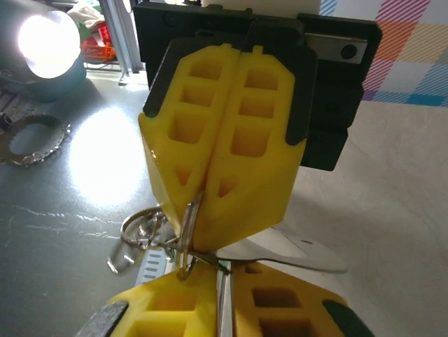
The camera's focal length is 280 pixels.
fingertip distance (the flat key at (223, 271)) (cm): 1.0
